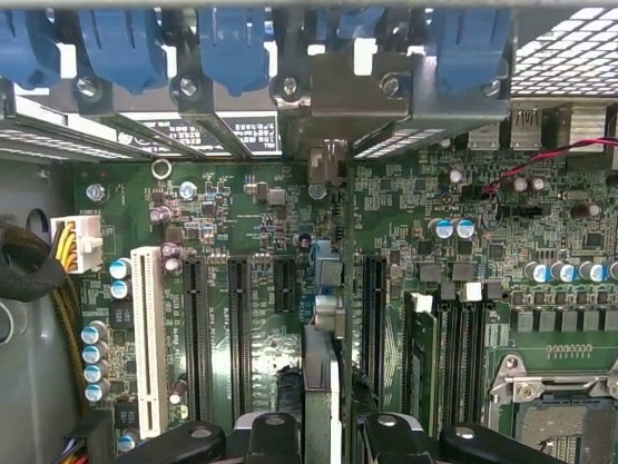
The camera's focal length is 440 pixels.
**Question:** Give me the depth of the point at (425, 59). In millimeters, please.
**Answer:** 88 mm

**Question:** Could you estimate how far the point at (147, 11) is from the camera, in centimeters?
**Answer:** 7.5 cm

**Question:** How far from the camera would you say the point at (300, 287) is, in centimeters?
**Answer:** 20.1 cm

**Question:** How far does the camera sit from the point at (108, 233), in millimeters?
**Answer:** 195 mm

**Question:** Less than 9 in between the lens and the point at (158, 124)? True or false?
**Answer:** True

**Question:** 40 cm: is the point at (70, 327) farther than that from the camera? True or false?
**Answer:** False

